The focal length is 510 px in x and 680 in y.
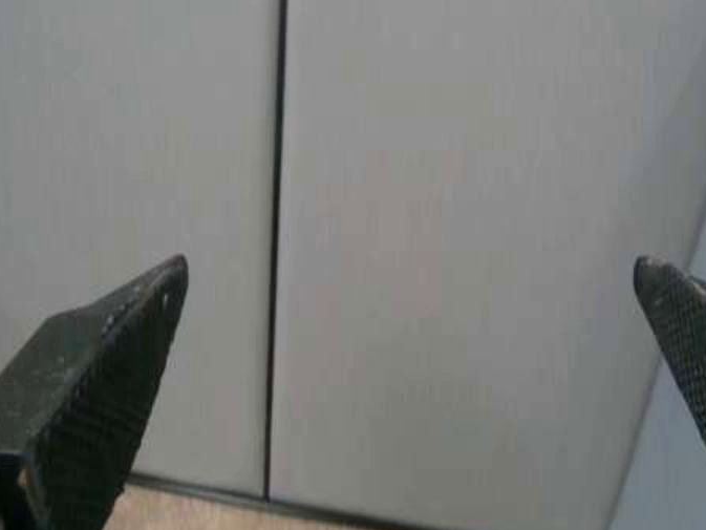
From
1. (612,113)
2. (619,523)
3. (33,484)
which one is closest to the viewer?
(33,484)

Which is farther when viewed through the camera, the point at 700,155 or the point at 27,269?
the point at 27,269

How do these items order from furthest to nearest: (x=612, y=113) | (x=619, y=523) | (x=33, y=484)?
(x=619, y=523)
(x=612, y=113)
(x=33, y=484)

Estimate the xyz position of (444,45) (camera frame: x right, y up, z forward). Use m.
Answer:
(0.078, 0.141, 0.433)

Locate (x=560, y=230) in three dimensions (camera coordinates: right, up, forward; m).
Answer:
(0.198, 0.025, 0.480)

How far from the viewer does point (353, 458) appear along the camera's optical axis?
2.037 feet

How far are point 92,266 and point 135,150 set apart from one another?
12.4 centimetres

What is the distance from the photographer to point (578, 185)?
1.516 feet

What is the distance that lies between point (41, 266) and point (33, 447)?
1.908 feet

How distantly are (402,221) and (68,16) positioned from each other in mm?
337

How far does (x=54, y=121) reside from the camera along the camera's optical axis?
50.5 centimetres

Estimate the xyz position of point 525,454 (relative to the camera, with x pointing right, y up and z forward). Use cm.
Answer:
(19.9, -16.5, 58.6)

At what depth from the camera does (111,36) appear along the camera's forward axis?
0.467 metres

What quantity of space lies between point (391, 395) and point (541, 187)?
23.7 cm

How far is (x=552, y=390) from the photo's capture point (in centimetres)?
54.8

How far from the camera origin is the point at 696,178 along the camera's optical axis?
1.462ft

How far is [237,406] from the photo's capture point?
24.16 inches

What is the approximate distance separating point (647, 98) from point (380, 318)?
292mm

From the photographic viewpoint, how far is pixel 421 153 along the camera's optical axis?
1.546ft

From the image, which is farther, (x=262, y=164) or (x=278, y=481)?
(x=278, y=481)

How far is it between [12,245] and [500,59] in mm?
528

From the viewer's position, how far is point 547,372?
1.771 ft
